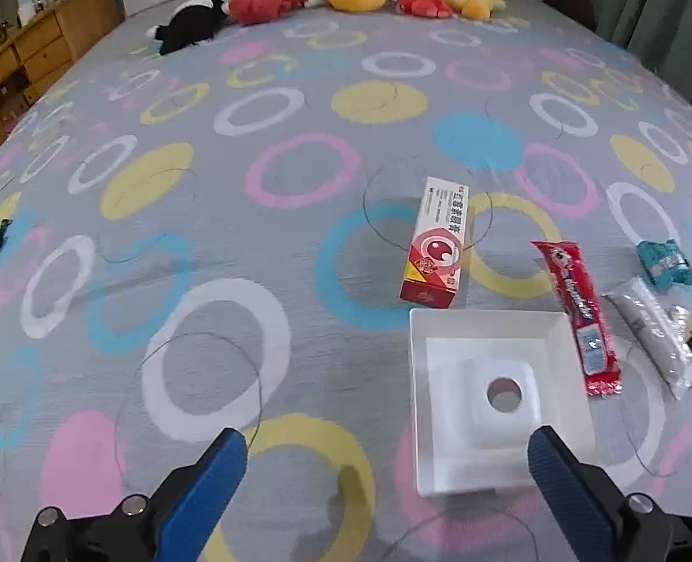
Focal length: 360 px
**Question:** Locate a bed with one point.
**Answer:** x=102, y=301

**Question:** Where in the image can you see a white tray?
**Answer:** x=498, y=399

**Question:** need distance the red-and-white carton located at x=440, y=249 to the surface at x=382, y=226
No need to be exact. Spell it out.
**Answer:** six centimetres

